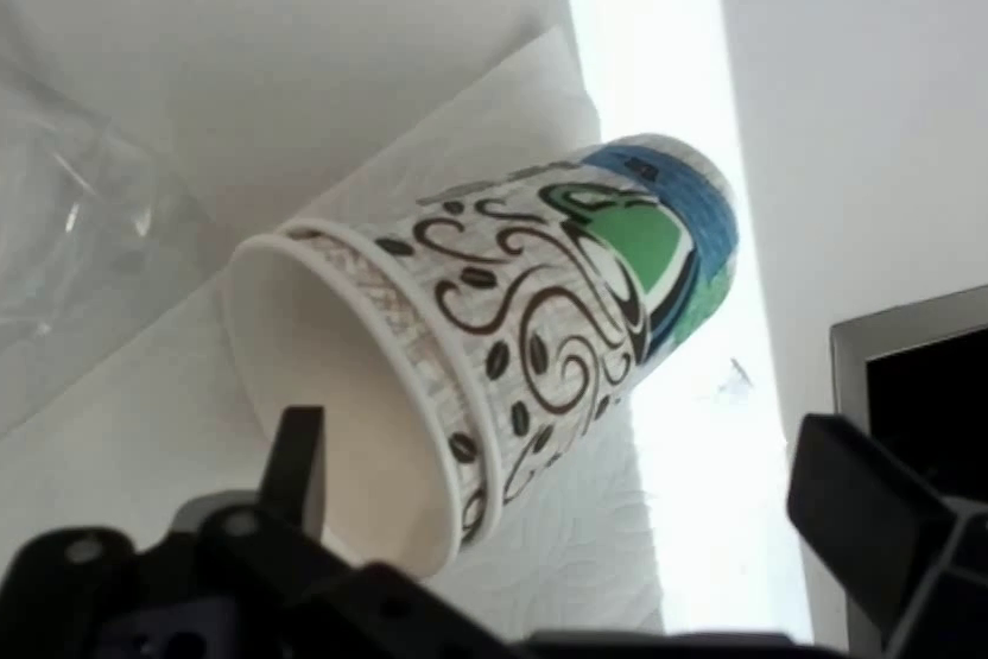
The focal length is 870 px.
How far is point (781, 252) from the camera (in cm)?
32.6
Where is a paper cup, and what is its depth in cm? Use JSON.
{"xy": [468, 318], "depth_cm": 17.7}
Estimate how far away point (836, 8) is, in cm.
32.8
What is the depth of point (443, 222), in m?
0.20
